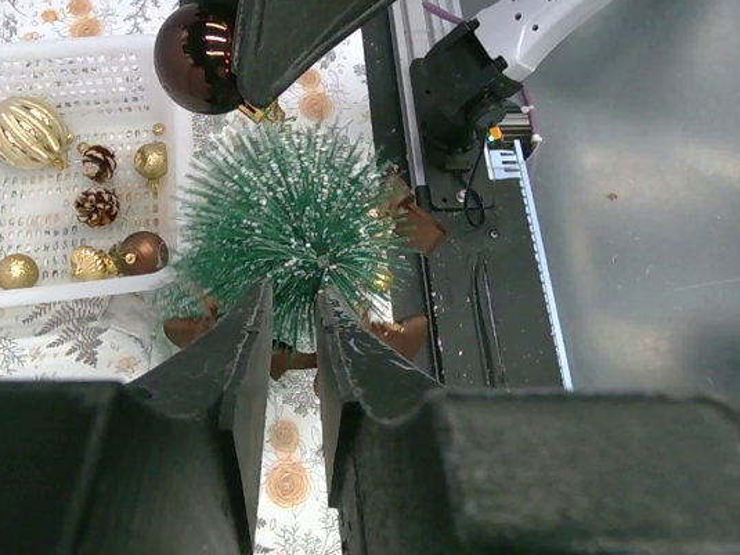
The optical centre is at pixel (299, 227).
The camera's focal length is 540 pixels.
how far is the scaly pine cone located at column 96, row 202 from the camera along each axis (x right, y down, z forward)? give three numbers in inches.
[-8.0, -1.0, 21.3]

From the gripper camera's point of view, where exactly is the dark glossy ball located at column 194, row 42? Please answer with x, y, z in inches using the axes x right, y down, z forward.
[-1.3, -2.3, 6.6]

